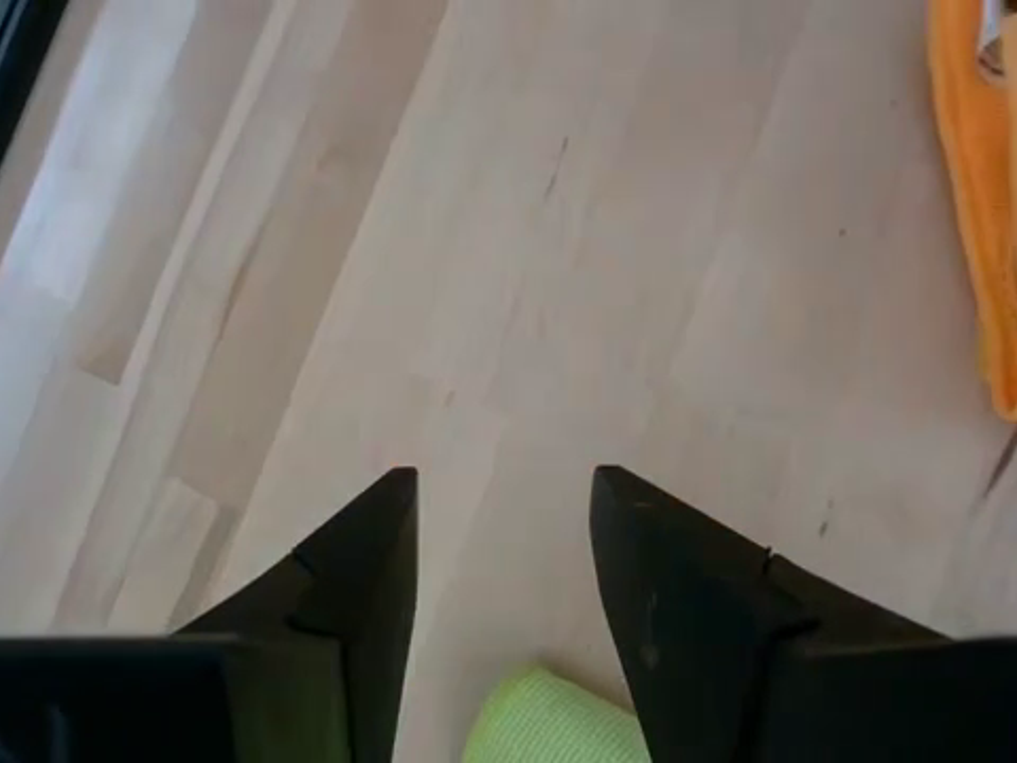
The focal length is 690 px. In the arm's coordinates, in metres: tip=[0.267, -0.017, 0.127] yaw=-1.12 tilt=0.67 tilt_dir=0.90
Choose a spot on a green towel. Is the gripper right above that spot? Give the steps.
Green towel: at (547, 723)
Spot straight below the gripper: (598, 535)
Offset right in the image: about -0.016 m
Offset up in the image: about -0.057 m
Image right, in the arm's axes = (cos(yaw), sin(yaw)) = (cos(-1.12), sin(-1.12)) = (0.436, -0.900)
Image up, in the arm's axes = (-sin(yaw), cos(yaw)) = (0.900, 0.436)
Move = offset right * image right + offset up * image up = -0.016 * (0.436, -0.900) + (-0.057) * (0.900, 0.436) = (-0.058, -0.010) m
Target = tip + move = (0.267, -0.017) + (-0.058, -0.010) = (0.209, -0.027) m
Length of the move = sqrt((-0.058)^2 + (-0.010)^2) = 0.059 m
Lined up (within 0.02 m)? 0.059 >= 0.02, so no
